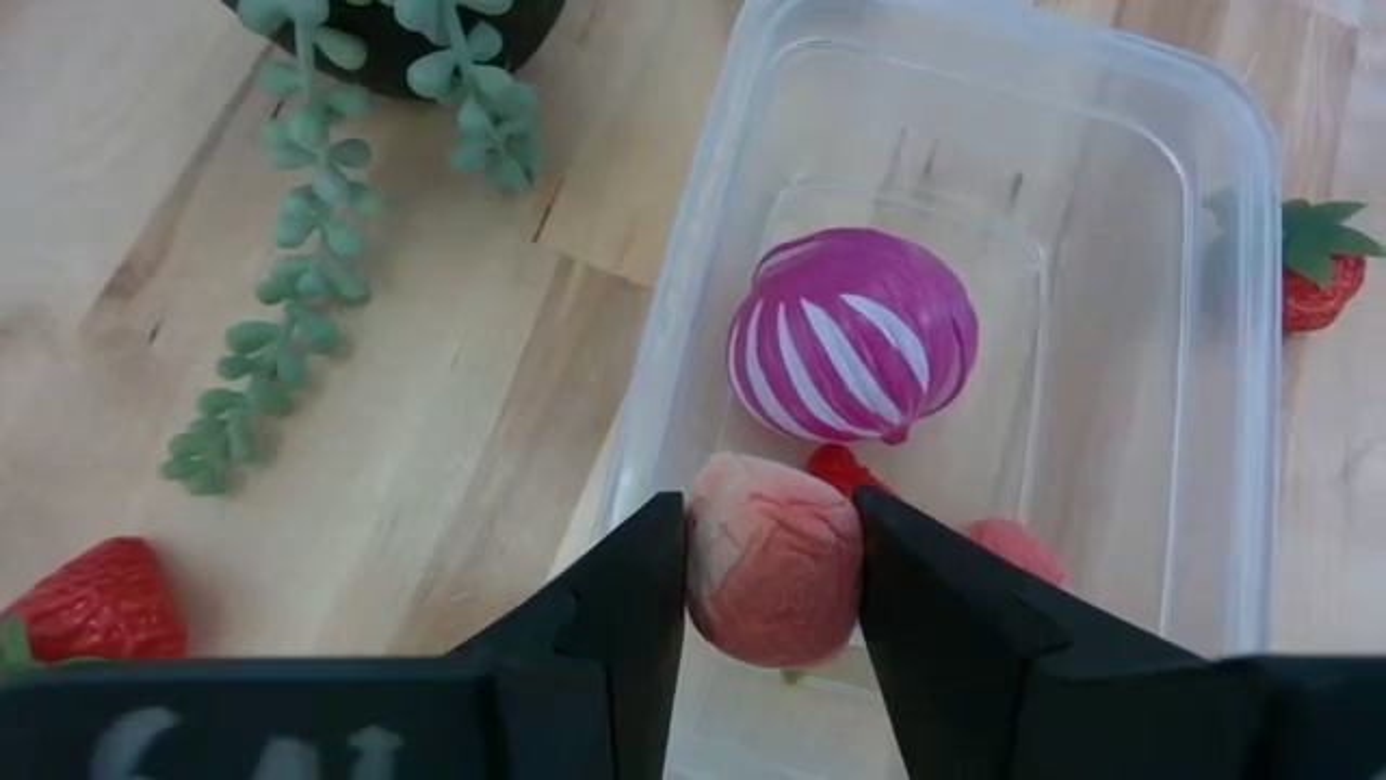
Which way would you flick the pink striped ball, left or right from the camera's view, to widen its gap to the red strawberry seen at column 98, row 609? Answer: right
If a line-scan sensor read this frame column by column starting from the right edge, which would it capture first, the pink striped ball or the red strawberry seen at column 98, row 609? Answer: the pink striped ball
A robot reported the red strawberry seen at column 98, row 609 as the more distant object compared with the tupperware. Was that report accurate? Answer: no
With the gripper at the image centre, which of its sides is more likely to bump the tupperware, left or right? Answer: right
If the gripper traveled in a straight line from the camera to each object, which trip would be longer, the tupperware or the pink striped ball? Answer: the tupperware
